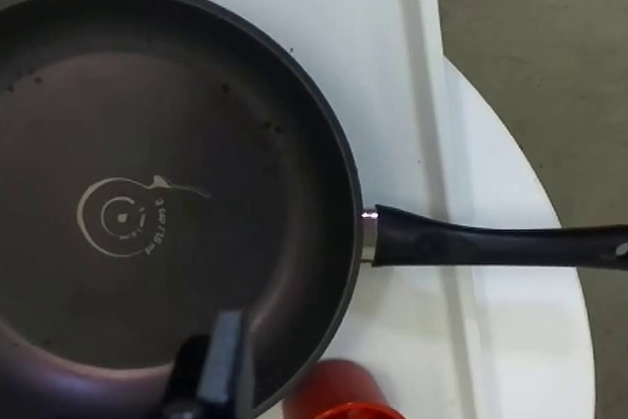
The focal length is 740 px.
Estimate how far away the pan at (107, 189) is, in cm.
47.7
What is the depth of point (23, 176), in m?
0.50
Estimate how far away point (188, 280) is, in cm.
53.4
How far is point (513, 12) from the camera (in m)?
1.30
